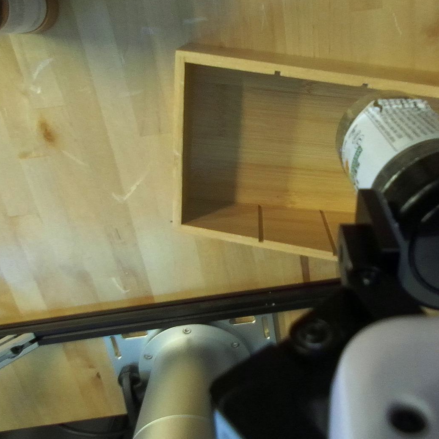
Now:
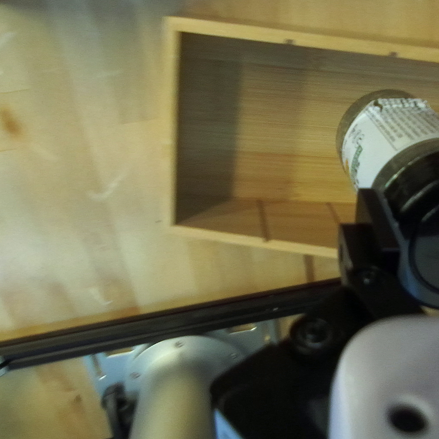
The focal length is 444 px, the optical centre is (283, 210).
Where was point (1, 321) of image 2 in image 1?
[35, 302]
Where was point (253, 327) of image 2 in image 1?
[254, 319]
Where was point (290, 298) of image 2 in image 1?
[287, 295]
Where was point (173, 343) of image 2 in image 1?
[182, 330]
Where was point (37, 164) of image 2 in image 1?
[69, 169]
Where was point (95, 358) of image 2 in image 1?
[113, 340]
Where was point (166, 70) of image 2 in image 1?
[175, 95]
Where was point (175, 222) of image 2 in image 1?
[182, 222]
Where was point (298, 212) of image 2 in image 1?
[291, 217]
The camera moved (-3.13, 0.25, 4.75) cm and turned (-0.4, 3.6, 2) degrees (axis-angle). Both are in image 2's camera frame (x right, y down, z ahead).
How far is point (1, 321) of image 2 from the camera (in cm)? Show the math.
Same point in image 1: (35, 302)
Lens distortion: small
With the camera's turn undone = (35, 302) rotated by (0.4, -3.6, -2) degrees = (1, 312)
Shift in y = 312 − 321 = -9 px, too small to triangulate
Estimated depth ≈ 41.0 cm
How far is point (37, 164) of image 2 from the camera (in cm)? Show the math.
Same point in image 1: (69, 169)
Lens distortion: small
With the camera's turn undone = (69, 169) rotated by (0.4, -3.6, -2) degrees = (32, 173)
Shift in y = 173 − 164 = 9 px, too small to triangulate
Estimated depth ≈ 35.5 cm
